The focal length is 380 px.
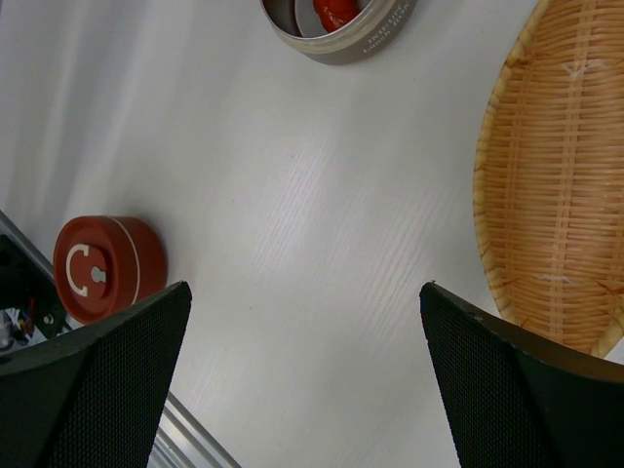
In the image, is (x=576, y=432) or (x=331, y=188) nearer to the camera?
(x=576, y=432)

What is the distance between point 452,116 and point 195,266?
28.7 cm

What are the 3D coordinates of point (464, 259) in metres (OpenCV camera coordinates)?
(0.111, 0.016, 0.278)

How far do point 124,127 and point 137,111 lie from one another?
0.096 ft

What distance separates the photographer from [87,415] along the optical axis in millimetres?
81

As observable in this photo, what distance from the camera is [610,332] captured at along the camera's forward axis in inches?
8.20

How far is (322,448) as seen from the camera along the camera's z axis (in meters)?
0.344

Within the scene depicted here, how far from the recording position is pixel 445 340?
0.405 ft

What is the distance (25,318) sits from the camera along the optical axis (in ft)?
1.857

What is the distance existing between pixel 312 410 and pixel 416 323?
0.434 feet

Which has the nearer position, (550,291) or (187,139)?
(550,291)

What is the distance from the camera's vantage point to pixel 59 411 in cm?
7.2

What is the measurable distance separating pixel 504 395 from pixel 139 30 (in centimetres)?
49.4

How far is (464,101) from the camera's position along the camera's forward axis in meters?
0.271

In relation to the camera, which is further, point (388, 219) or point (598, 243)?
point (388, 219)

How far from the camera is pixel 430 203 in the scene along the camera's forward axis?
0.287 metres

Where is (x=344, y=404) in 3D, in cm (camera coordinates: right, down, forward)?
(2.8, 14.5, 33.1)
